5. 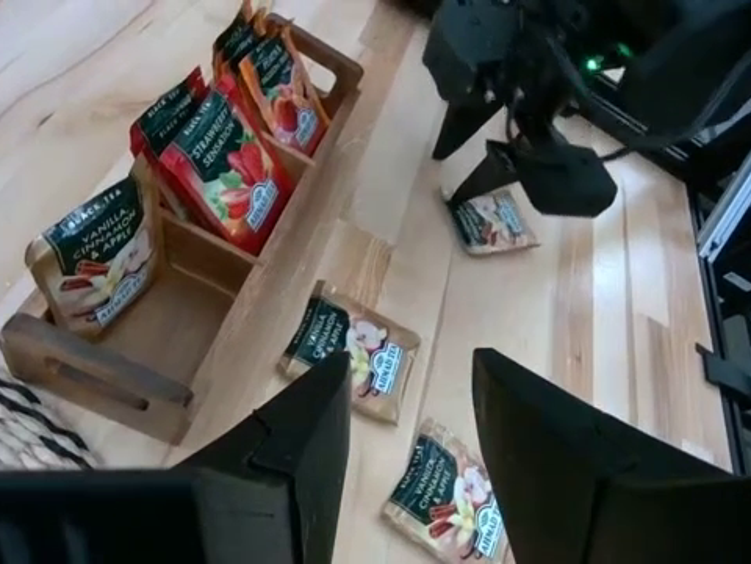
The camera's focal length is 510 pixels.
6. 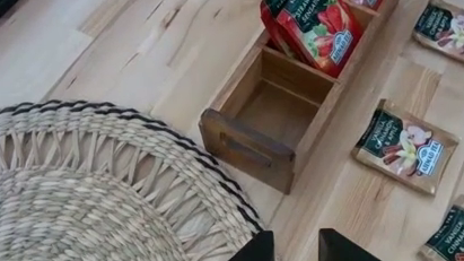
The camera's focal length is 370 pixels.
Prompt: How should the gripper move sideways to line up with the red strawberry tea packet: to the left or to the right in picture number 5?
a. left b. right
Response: a.

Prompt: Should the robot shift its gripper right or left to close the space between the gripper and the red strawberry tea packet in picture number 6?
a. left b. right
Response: b.

